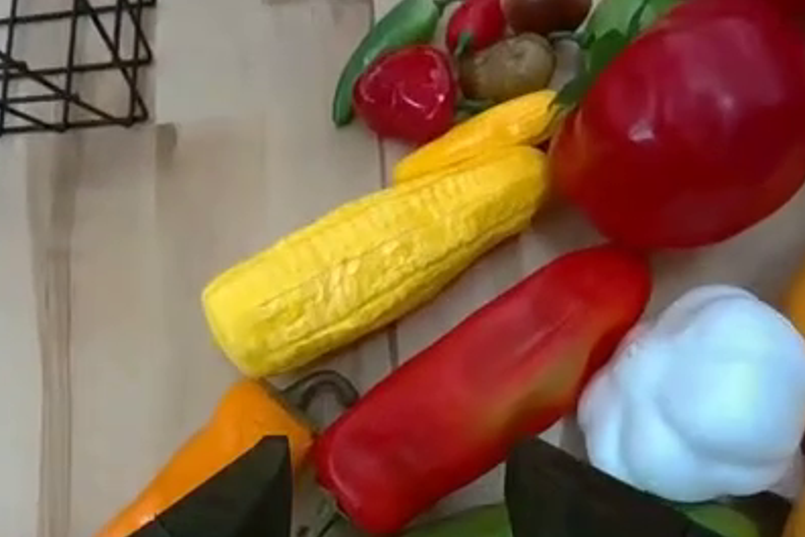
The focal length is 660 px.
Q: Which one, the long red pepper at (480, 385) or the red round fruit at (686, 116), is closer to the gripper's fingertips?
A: the long red pepper
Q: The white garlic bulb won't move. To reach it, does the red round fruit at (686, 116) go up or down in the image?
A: down
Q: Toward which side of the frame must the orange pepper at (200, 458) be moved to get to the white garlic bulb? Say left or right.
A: right
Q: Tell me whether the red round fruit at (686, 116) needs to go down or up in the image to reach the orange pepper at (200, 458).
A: down
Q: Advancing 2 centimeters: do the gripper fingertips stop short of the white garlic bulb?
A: yes
